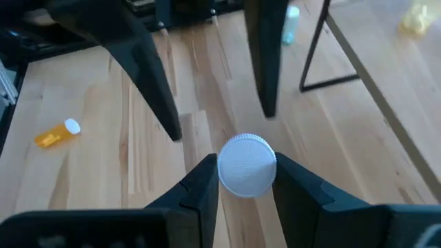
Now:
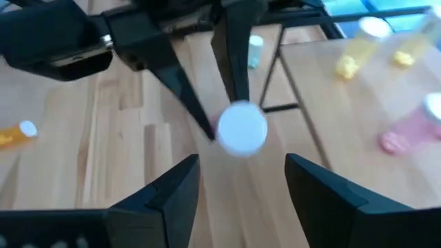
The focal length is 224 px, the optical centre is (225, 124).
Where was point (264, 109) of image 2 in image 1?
[305, 88]
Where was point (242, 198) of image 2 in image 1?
hidden
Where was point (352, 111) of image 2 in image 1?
[430, 72]
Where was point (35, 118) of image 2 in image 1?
[77, 116]
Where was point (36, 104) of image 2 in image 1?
[77, 102]
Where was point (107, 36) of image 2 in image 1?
out of view
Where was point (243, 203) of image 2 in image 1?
hidden
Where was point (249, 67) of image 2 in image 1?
[283, 43]
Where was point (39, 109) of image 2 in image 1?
[80, 107]
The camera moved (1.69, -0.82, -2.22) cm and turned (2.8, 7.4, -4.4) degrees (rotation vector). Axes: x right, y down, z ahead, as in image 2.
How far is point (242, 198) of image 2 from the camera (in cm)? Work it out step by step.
Match in image 1: hidden, so can't triangulate
Estimated depth: about 32.5 cm
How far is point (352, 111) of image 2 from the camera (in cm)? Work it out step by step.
Match in image 1: (430, 72)
Lens distortion: small
Without the rotation = (430, 72) rotated by (-2.8, -7.4, 4.4) degrees = (383, 101)
Parallax in x = 383 - 352 = 31 px
Pixels from centre = 383 - 225 = 158 px
Depth = (focal length * move right - pixels from centre * move ahead) / parallax = (224 * 1.69 - 158 * (-2.22)) / 31 = (378.56 - (-350.76)) / 31 = 729.32 / 31 = 23.5 cm
